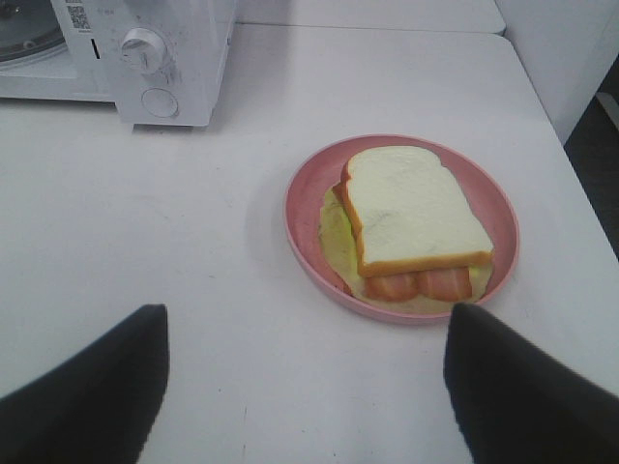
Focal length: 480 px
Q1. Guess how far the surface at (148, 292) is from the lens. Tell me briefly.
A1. Maybe 0.403 metres.

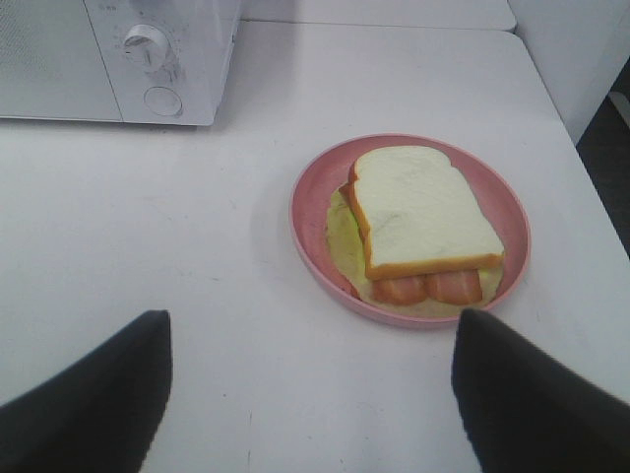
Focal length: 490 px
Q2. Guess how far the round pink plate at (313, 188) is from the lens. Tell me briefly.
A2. Maybe 0.459 metres.

